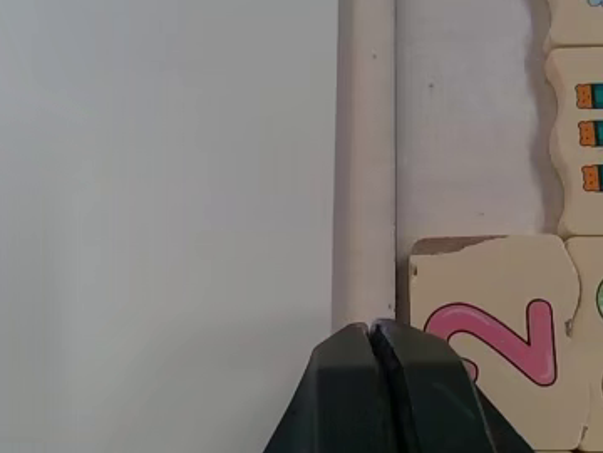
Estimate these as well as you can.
(1) Which is nearer in depth, the spot at (x=372, y=448) or the puzzle board at (x=362, y=123)?
Solution: the spot at (x=372, y=448)
(2) Which is nearer in depth, the spot at (x=391, y=2) or the spot at (x=471, y=279)?
Solution: the spot at (x=471, y=279)
(3) Tell me the distance from the camera to the spot at (x=290, y=22).
Solution: 13.2 cm
(4) i need the depth for the spot at (x=133, y=109)
Solution: 13.0 cm
